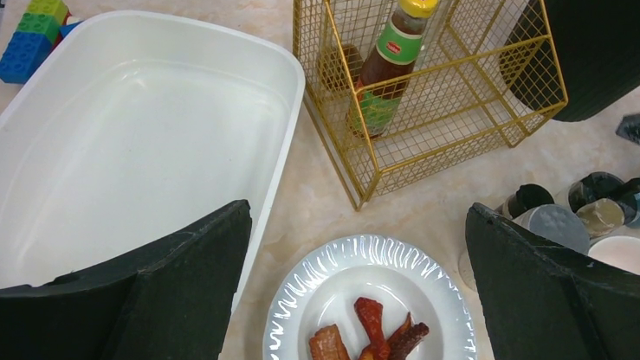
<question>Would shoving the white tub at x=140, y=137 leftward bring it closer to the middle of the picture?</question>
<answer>no</answer>
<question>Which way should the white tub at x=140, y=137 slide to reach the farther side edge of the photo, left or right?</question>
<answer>right</answer>
